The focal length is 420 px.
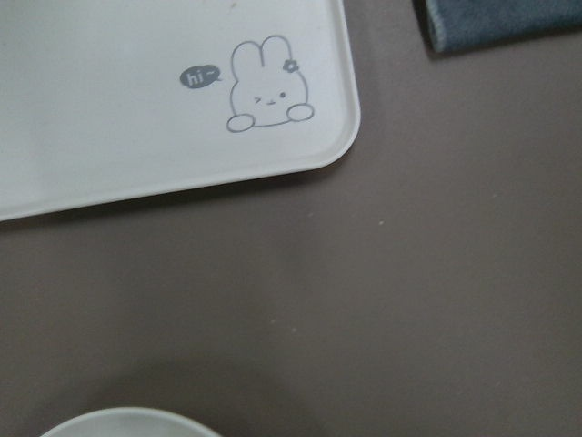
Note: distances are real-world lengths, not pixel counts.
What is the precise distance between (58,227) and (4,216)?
1.35 inches

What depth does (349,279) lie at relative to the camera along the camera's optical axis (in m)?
0.271

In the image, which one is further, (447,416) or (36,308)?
(36,308)

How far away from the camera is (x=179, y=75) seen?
0.290 meters

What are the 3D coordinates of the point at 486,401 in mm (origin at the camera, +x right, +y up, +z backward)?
(120, -113, -258)

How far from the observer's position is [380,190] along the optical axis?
27.5 cm

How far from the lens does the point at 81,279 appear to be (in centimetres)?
28.4

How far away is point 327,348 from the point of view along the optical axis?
0.879ft

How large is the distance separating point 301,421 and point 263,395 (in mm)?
29

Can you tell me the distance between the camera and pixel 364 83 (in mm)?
281

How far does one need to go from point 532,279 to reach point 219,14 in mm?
271

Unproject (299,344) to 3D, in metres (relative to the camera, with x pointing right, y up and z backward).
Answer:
(0.005, -0.082, -0.269)

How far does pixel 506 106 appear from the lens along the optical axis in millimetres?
273

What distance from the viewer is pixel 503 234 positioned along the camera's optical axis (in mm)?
266

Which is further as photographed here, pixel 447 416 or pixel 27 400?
pixel 27 400

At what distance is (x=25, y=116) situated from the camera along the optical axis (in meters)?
0.295

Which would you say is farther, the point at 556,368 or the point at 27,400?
the point at 27,400

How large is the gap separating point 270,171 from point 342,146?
1.96 inches

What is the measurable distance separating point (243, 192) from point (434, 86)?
0.145 meters

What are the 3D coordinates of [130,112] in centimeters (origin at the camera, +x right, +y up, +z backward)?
(-11.1, 7.2, -28.9)

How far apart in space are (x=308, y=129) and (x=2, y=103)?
0.718 feet
